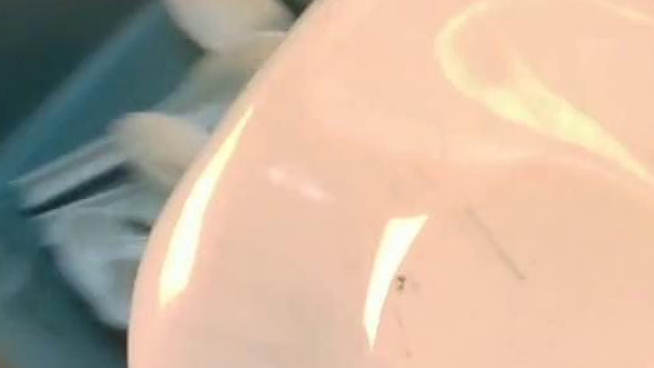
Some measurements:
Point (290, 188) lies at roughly 17.8 cm from the camera.
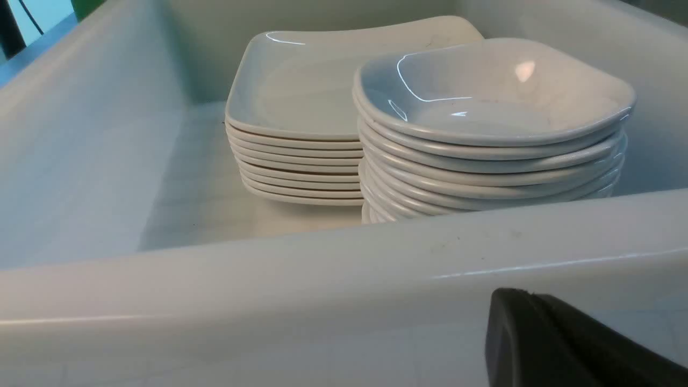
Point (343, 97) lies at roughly 42.1 cm from the camera.
